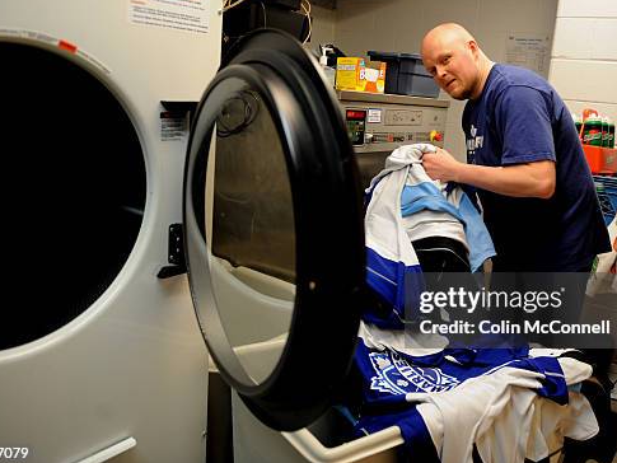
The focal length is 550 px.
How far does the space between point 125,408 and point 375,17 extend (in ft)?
10.4

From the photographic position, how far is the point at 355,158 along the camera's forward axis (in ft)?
2.86

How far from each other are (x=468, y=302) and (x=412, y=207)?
32 centimetres

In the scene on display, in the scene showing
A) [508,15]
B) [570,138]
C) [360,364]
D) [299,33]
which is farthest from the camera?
[508,15]

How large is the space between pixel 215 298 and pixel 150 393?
25 cm

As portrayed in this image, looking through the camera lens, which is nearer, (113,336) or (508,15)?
(113,336)

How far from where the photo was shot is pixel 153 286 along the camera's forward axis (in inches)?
46.7

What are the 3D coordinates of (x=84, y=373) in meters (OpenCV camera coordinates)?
(-0.44, 0.28, 1.12)

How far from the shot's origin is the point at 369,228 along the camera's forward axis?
5.20 ft

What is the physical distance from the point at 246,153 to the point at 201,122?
0.81ft

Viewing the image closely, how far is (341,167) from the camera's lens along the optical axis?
86cm

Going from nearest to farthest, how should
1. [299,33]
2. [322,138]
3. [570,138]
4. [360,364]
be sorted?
[322,138] < [360,364] < [570,138] < [299,33]

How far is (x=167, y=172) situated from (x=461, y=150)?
2.62m

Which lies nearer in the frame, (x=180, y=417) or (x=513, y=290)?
(x=180, y=417)

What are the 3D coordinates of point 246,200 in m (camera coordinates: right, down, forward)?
(-0.16, -0.08, 1.44)

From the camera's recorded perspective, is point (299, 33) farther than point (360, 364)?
Yes

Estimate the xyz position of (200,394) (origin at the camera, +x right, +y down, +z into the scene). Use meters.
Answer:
(-0.26, 0.40, 1.37)

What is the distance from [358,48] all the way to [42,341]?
10.4ft

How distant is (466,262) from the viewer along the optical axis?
152 centimetres

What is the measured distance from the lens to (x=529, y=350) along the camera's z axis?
57.7 inches

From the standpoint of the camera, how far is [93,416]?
1.16 meters

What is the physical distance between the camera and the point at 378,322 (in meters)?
1.50

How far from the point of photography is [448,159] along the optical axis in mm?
1570
